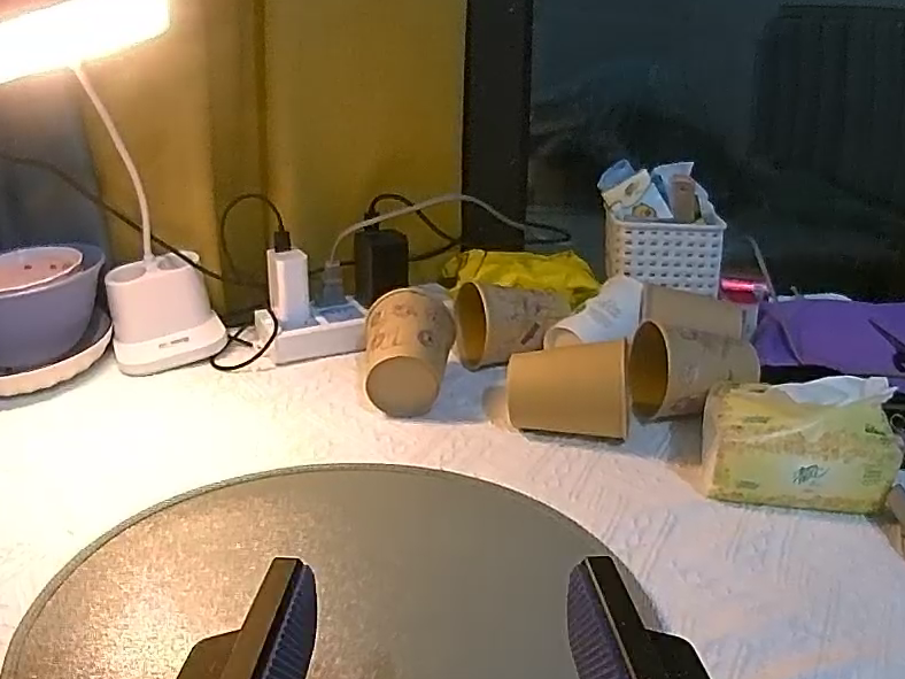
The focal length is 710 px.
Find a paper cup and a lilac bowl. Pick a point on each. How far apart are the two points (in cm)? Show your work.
Paper cup: pixel (408, 324), depth ≈ 51.4 cm
Lilac bowl: pixel (6, 329), depth ≈ 50.4 cm
Gap across the image ≈ 33.4 cm
Depth gap = 51.4 − 50.4 = 1.0 cm
Straight-line distance = √(gap across the image² + depth gap²) = √(33.4² + 1.0²) = 33.4 cm
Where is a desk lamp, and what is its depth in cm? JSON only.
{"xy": [165, 324], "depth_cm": 60.4}
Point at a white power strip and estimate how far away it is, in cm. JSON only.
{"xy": [338, 329], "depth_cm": 60.4}
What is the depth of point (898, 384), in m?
0.473
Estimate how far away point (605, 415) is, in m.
0.451
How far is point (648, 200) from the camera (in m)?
0.586
